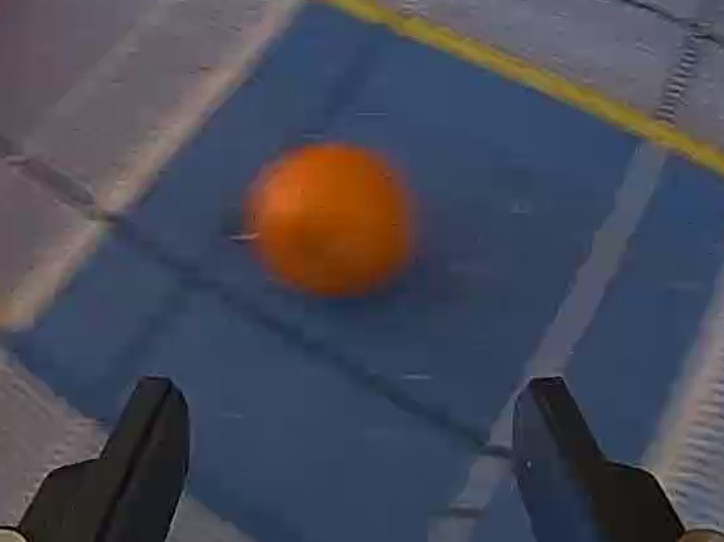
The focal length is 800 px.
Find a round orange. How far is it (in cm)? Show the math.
Position in the image: (326, 209)
Endpoints: (247, 219), (411, 219)
Span in pixels = 411 − 247 = 164 px
True span ≈ 4.1 cm
Distance = focal length × true span ÷ span in pixels = 800 × 4.1 ÷ 164 = 20.0 cm
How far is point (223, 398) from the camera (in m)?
0.201
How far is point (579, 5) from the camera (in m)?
0.263
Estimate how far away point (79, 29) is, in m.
0.277
